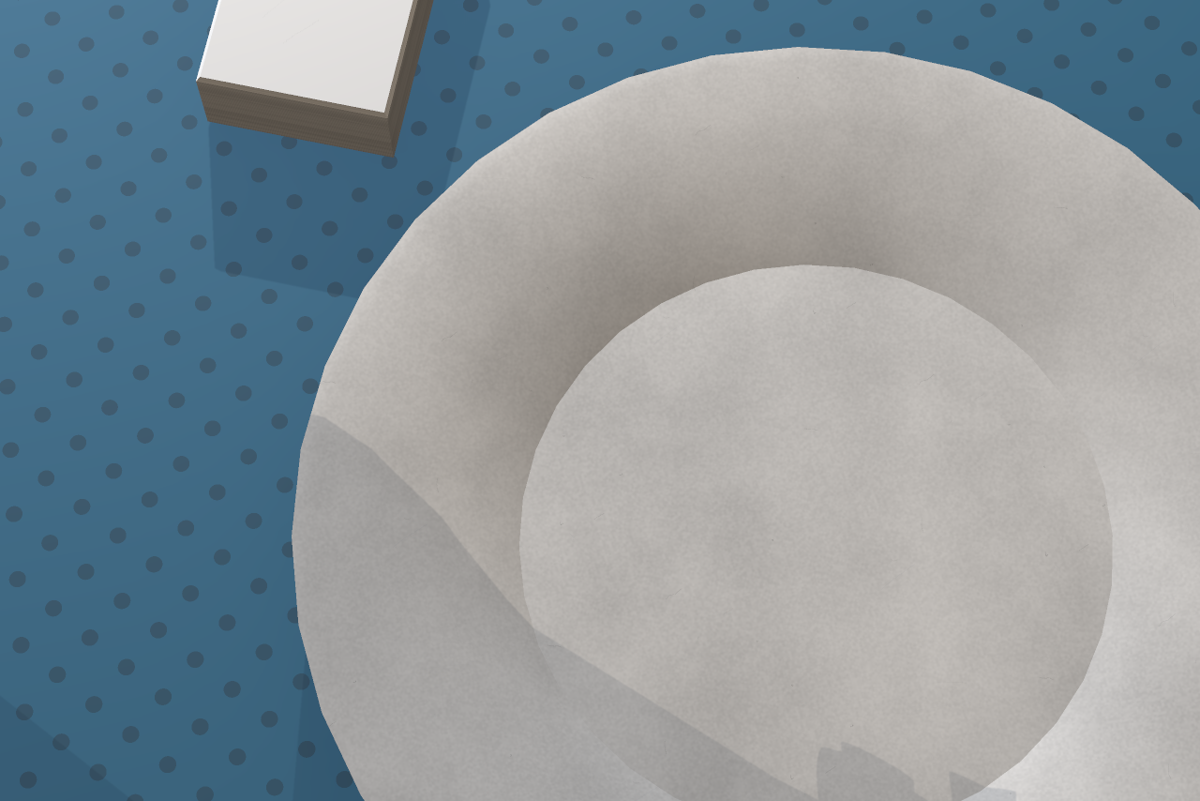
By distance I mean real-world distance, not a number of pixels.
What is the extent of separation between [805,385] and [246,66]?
13.4 centimetres

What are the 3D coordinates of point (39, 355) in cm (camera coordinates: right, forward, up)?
(-11.7, 65.3, 0.9)

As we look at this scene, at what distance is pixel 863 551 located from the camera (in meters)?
0.635

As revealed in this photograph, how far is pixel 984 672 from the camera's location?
62.6cm

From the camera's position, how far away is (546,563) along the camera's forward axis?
63.4cm

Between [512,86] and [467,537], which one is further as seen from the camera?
[512,86]

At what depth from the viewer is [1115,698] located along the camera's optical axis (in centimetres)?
62.2

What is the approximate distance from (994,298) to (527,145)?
10.3cm

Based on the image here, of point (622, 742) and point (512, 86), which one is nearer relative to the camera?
point (622, 742)

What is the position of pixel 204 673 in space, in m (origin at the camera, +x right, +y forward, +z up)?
(-0.080, 0.631, -0.055)

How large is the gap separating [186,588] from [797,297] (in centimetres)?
14.0

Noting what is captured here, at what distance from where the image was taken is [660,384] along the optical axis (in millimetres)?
647

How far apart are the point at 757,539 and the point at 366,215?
11.0cm

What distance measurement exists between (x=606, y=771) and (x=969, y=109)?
160mm

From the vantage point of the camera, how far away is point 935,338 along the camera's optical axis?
65.0cm

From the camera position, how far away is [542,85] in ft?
2.209

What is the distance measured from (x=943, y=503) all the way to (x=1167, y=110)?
10.4cm

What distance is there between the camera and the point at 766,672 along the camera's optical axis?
0.626 metres

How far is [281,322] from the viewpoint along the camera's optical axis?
0.656 m

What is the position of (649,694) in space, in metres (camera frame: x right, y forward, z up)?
(0.010, 0.625, -0.059)
